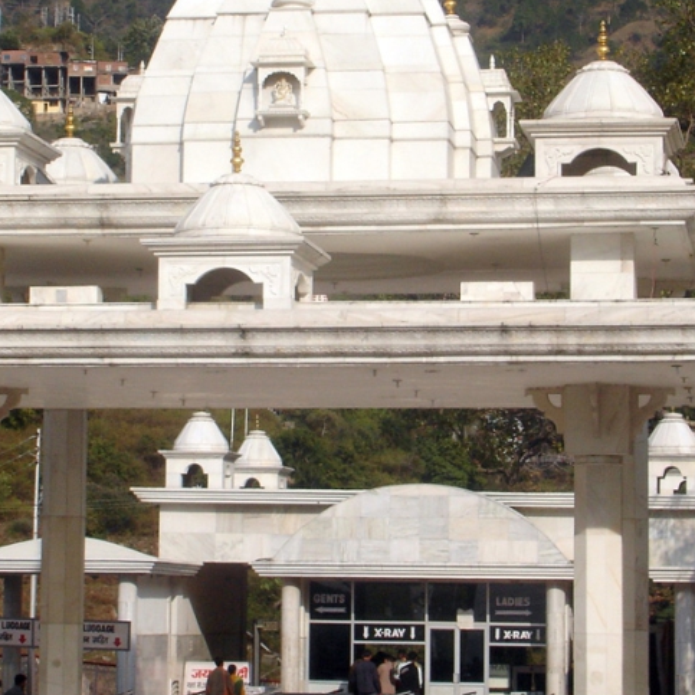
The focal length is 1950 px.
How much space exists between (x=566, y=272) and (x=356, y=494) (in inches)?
558

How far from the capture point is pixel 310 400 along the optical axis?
24.6 metres

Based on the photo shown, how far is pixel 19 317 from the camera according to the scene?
20.7m

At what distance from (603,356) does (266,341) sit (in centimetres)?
347

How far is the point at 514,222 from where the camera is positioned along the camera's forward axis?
76.1ft

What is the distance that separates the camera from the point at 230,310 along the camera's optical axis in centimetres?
2060

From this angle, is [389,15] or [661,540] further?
[661,540]

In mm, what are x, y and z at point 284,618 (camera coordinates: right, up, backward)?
(-1246, -5307, -38512)

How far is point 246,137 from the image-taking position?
25.1 meters

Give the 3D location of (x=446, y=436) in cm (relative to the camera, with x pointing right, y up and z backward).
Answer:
(370, -332, -7308)

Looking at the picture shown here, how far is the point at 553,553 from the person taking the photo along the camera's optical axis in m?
36.7

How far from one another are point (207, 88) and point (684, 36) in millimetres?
22111

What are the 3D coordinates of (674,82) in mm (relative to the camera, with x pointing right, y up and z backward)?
(7549, 6122, -45208)

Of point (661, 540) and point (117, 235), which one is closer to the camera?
point (117, 235)

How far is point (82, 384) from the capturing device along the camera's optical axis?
22.7m

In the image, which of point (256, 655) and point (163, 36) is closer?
point (163, 36)

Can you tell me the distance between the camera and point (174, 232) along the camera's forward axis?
21.7 metres

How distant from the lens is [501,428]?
214 ft

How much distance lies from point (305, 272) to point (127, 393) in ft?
10.2

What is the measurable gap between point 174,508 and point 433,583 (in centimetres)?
701

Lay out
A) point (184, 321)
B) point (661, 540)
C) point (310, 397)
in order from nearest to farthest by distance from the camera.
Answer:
point (184, 321)
point (310, 397)
point (661, 540)

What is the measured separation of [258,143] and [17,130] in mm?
3092

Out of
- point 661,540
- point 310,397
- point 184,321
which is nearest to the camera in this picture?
point 184,321
